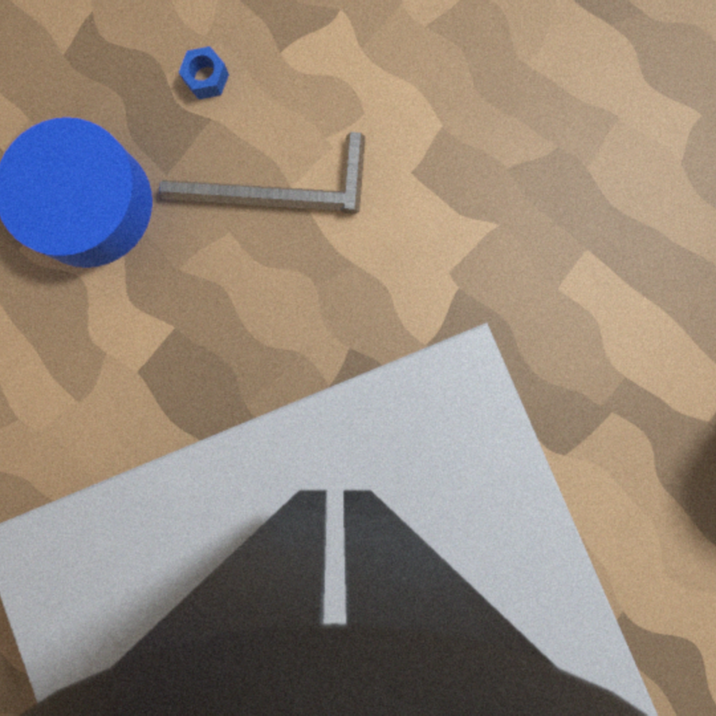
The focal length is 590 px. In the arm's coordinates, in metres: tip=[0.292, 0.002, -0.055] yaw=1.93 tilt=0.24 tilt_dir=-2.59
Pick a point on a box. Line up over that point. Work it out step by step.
Box: pixel (349, 435)
Where the gripper would land: (338, 489)
Offset right in the image ≈ 0.004 m
Offset up in the image ≈ 0.016 m
Image right, in the arm's axes = (cos(yaw), sin(yaw)) = (cos(1.93), sin(1.93)) = (-0.352, 0.936)
Image up, in the arm's axes = (-sin(yaw), cos(yaw)) = (-0.936, -0.352)
Move = offset right × image right + offset up × image up = 0.004 × (-0.352, 0.936) + 0.016 × (-0.936, -0.352) = (-0.016, -0.002) m
New position = tip + move = (0.292, 0.002) + (-0.016, -0.002) = (0.276, 0.000) m
Distance to move = √((-0.016)² + (-0.002)²) = 0.016 m
Lined up to begin with (within 0.02 m)? 0.016 < 0.02, so yes
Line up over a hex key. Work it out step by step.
Hex key: pixel (283, 195)
Where the gripper would land: (338, 489)
Offset right in the image ≈ -0.023 m
Offset up in the image ≈ 0.105 m
Image right, in the arm's axes = (cos(yaw), sin(yaw)) = (cos(1.93), sin(1.93)) = (-0.352, 0.936)
Image up, in the arm's axes = (-sin(yaw), cos(yaw)) = (-0.936, -0.352)
Move = offset right × image right + offset up × image up = -0.023 × (-0.352, 0.936) + 0.105 × (-0.936, -0.352) = (-0.090, -0.058) m
New position = tip + move = (0.292, 0.002) + (-0.090, -0.058) = (0.202, -0.056) m
Distance to move = √((-0.090)² + (-0.058)²) = 0.107 m
Lined up to begin with (within 0.02 m)? 0.107 ≥ 0.02, so no
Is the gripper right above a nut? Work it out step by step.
Nut: pixel (199, 62)
Where the gripper would land: (338, 489)
Offset right in the image ≈ -0.057 m
Offset up in the image ≈ 0.160 m
Image right, in the arm's axes = (cos(yaw), sin(yaw)) = (cos(1.93), sin(1.93)) = (-0.352, 0.936)
Image up, in the arm's axes = (-sin(yaw), cos(yaw)) = (-0.936, -0.352)
Move = offset right × image right + offset up × image up = -0.057 × (-0.352, 0.936) + 0.160 × (-0.936, -0.352) = (-0.130, -0.110) m
New position = tip + move = (0.292, 0.002) + (-0.130, -0.110) = (0.162, -0.108) m
Distance to move = √((-0.130)² + (-0.110)²) = 0.170 m
Lined up (within 0.02 m)? 0.170 ≥ 0.02, so no
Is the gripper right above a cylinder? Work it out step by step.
Cylinder: pixel (73, 192)
Where the gripper would land: (338, 489)
Offset right in the image ≈ -0.098 m
Offset up in the image ≈ 0.102 m
Image right, in the arm's axes = (cos(yaw), sin(yaw)) = (cos(1.93), sin(1.93)) = (-0.352, 0.936)
Image up, in the arm's axes = (-sin(yaw), cos(yaw)) = (-0.936, -0.352)
Move = offset right × image right + offset up × image up = -0.098 × (-0.352, 0.936) + 0.102 × (-0.936, -0.352) = (-0.061, -0.128) m
New position = tip + move = (0.292, 0.002) + (-0.061, -0.128) = (0.231, -0.126) m
Distance to move = √((-0.061)² + (-0.128)²) = 0.142 m
Lined up (within 0.02 m)? 0.142 ≥ 0.02, so no
